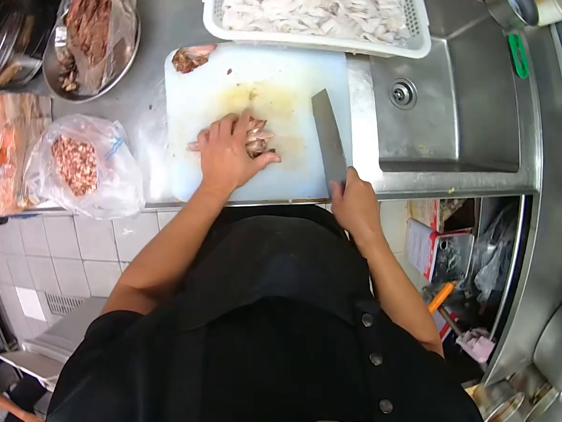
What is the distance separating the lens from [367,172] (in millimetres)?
645

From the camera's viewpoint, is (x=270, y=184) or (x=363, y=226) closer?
(x=363, y=226)

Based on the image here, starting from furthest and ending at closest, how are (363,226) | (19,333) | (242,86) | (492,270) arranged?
(19,333), (492,270), (242,86), (363,226)

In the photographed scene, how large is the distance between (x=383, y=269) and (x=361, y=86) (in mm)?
399

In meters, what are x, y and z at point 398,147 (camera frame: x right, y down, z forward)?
(0.442, -0.228, 0.997)

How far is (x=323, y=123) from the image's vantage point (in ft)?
1.832

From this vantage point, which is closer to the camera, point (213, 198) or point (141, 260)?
point (141, 260)

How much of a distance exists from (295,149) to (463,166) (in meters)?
0.863

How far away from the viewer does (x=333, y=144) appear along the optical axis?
54.3cm

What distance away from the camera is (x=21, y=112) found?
447mm

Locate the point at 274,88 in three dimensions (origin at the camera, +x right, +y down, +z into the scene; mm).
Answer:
(-8, -253, 569)

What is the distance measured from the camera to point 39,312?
1.712 m

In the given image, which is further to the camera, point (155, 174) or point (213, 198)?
point (155, 174)

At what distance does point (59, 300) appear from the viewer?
1723 mm

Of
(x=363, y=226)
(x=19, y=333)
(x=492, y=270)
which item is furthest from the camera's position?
(x=19, y=333)

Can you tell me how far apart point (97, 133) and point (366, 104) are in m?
0.595

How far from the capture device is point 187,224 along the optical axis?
47.1 centimetres

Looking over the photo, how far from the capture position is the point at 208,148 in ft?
1.715

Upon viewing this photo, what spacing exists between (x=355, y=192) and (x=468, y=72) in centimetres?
90.0

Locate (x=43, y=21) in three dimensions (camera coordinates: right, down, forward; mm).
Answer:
(-556, -474, 411)

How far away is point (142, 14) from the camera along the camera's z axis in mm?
543

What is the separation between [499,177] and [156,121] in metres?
0.921

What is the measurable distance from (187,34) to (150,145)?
0.965 ft
